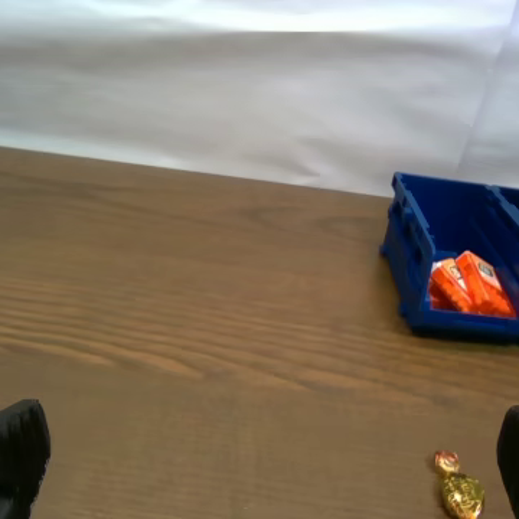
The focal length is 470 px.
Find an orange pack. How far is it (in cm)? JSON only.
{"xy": [490, 297], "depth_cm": 37.4}
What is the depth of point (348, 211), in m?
0.57
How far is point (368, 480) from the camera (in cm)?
26.9
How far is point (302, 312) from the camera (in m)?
0.39
